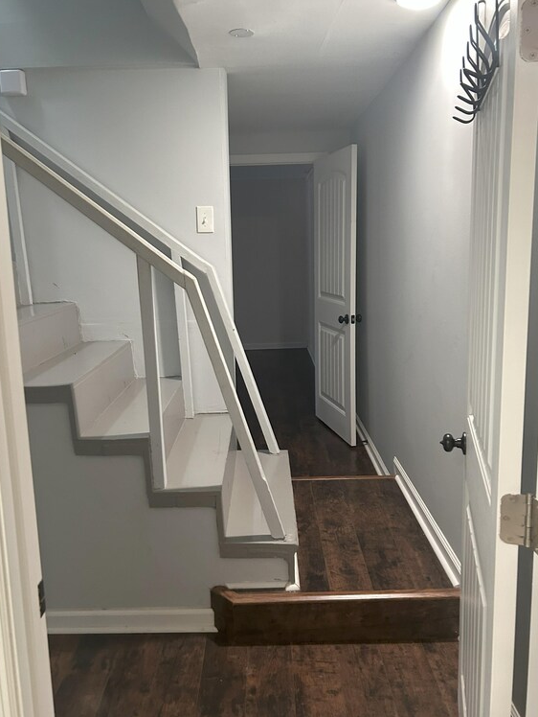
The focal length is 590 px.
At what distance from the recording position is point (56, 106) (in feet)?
9.33

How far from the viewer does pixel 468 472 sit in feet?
4.76

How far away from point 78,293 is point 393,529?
6.37ft

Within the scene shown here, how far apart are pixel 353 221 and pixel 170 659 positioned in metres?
2.64

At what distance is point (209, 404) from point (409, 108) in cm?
175

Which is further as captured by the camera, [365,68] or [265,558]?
[365,68]

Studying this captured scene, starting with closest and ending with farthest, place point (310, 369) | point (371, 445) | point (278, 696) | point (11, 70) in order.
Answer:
point (278, 696), point (11, 70), point (371, 445), point (310, 369)

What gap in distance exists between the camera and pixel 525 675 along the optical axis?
1.50m

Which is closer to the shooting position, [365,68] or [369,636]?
[369,636]

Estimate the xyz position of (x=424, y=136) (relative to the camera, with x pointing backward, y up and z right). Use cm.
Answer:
(-243, 93, 65)

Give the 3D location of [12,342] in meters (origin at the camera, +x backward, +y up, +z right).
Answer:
(-0.78, 0.02, -0.35)

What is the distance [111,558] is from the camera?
2.19 metres

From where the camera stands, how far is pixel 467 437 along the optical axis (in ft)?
4.79

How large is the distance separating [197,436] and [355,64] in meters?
1.91

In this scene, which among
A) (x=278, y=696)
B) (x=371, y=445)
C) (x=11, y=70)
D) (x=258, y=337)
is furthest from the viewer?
(x=258, y=337)

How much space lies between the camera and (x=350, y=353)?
3.84 meters

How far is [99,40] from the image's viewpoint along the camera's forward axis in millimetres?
2847

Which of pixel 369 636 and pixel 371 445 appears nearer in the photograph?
pixel 369 636

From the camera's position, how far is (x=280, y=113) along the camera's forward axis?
12.5 feet

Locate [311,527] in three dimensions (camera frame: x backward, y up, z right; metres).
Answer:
(-2.68, -0.77, 0.19)

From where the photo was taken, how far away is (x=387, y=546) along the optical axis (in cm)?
250

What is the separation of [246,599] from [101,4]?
282 cm

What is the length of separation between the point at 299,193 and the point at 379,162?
157 inches
